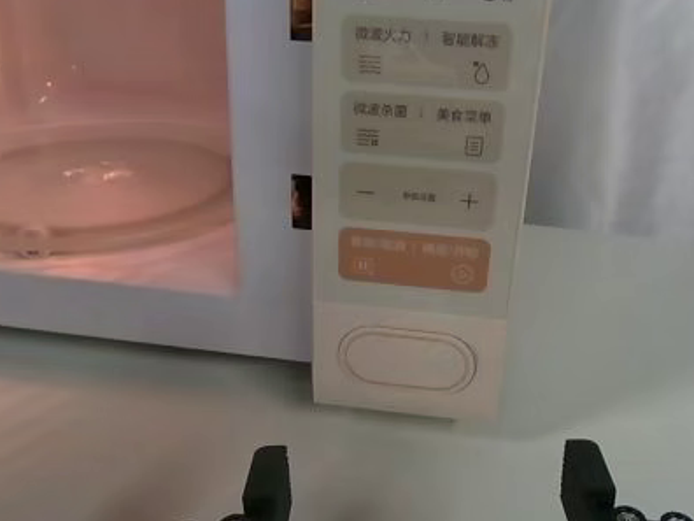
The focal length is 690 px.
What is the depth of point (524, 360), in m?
0.368
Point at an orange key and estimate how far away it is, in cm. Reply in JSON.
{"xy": [414, 260], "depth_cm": 27.0}
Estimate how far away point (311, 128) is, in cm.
25.6
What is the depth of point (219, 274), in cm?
33.5
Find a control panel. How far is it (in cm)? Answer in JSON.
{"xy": [403, 360], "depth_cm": 28.9}
